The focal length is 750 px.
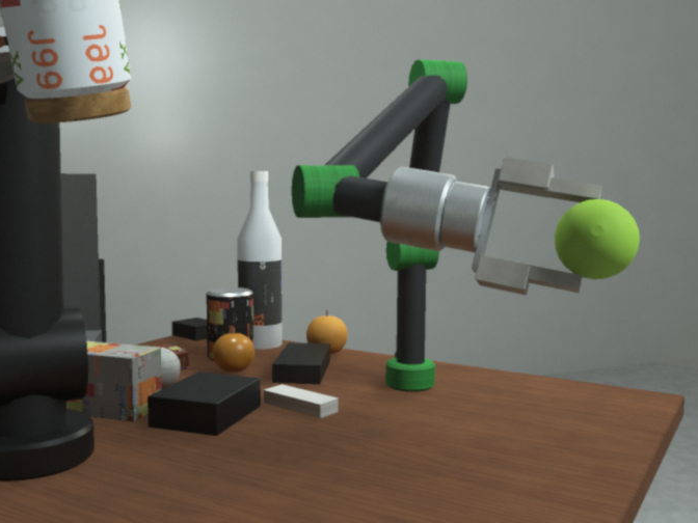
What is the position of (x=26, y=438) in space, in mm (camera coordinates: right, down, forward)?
(-313, 172, 722)

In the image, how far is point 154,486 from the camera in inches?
27.51

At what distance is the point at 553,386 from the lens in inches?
41.74

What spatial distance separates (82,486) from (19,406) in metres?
0.10

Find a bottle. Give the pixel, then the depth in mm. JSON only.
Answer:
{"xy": [262, 265], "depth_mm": 1260}

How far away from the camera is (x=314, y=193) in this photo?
2.352 feet

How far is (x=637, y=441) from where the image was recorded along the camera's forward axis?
839 millimetres

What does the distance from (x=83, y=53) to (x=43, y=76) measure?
2.8 cm

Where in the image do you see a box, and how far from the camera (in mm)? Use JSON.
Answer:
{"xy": [190, 328], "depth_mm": 1341}

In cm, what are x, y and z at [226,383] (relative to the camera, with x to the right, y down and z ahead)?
(-15.0, 15.0, 91.7)

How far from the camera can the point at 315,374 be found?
1055mm

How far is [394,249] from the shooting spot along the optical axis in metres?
1.02

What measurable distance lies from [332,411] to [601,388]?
39.2 cm

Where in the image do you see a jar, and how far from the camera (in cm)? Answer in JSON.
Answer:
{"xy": [68, 58], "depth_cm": 43.8}

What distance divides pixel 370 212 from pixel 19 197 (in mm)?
328

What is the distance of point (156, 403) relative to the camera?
0.86 metres

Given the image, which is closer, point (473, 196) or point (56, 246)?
point (473, 196)

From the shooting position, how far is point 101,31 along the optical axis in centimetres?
44.6
